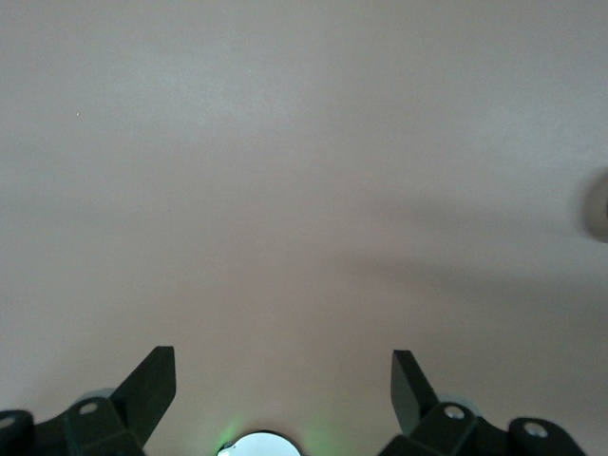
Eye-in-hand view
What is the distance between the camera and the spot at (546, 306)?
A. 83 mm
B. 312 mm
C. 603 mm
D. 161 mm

C

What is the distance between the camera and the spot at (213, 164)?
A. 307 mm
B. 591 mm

B

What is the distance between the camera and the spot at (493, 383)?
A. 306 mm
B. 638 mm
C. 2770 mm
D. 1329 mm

B

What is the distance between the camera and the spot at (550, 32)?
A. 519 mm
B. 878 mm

A

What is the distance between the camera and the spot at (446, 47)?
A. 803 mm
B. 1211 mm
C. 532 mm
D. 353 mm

C

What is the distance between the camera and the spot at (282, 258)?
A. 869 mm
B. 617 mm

B

